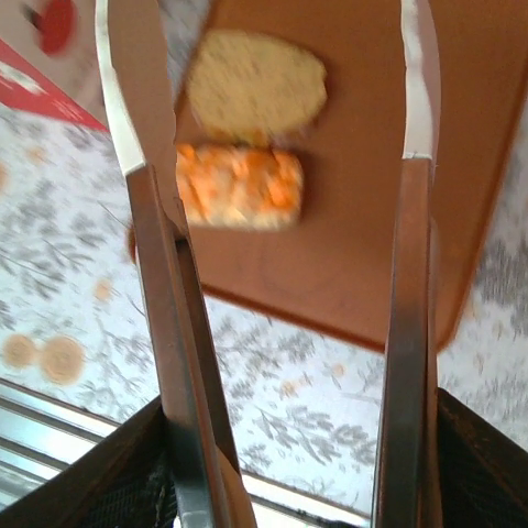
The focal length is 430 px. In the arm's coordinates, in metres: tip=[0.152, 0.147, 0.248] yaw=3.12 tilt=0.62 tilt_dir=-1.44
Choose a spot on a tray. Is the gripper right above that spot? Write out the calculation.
Tray: at (318, 275)
Going straight down, the gripper lands at: (332, 354)
Gap right in the image ≈ -0.009 m
Gap up in the image ≈ 0.061 m
Image right, in the arm's axes = (cos(yaw), sin(yaw)) = (cos(3.12), sin(3.12)) = (-1.000, 0.022)
Image up, in the arm's axes = (-sin(yaw), cos(yaw)) = (-0.022, -1.000)
Move = gap right × image right + gap up × image up = -0.009 × (-1.000, 0.022) + 0.061 × (-0.022, -1.000) = (0.008, -0.061) m
Goal = tip + move = (0.152, 0.147) + (0.008, -0.061) = (0.160, 0.086) m
Distance to move = √(0.008² + (-0.061)²) = 0.062 m
Lined up (within 0.02 m)? 0.062 ≥ 0.02, so no
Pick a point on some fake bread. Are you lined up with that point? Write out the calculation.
Fake bread: at (257, 90)
Going straight down, the gripper lands at: (332, 354)
Gap right in the image ≈ -0.051 m
Gap up in the image ≈ 0.203 m
Image right, in the arm's axes = (cos(yaw), sin(yaw)) = (cos(3.12), sin(3.12)) = (-1.000, 0.022)
Image up, in the arm's axes = (-sin(yaw), cos(yaw)) = (-0.022, -1.000)
Move = gap right × image right + gap up × image up = -0.051 × (-1.000, 0.022) + 0.203 × (-0.022, -1.000) = (0.047, -0.204) m
Goal = tip + move = (0.152, 0.147) + (0.047, -0.204) = (0.199, -0.057) m
Distance to move = √(0.047² + (-0.204)²) = 0.209 m
Lined up (within 0.02 m)? 0.209 ≥ 0.02, so no
